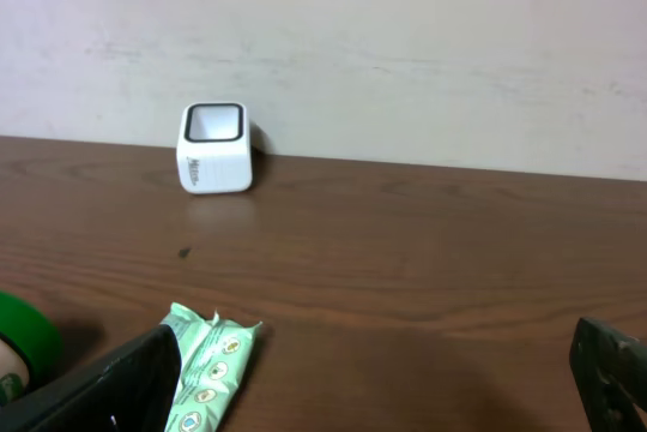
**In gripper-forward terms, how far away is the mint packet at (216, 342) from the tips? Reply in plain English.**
Moving straight along its axis, the tool tip reaches the level of the mint packet at (216, 342) after 0.134 metres.

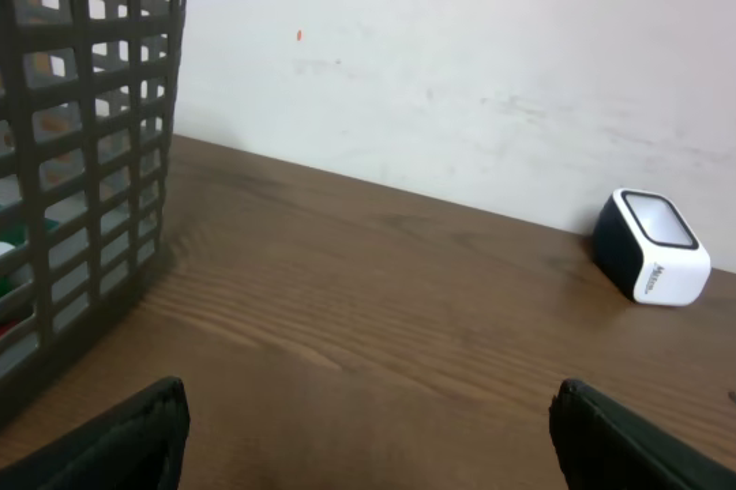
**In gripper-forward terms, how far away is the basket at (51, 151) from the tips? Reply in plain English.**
Moving straight along its axis, the tool tip reaches the level of the basket at (51, 151) after 0.114 metres.

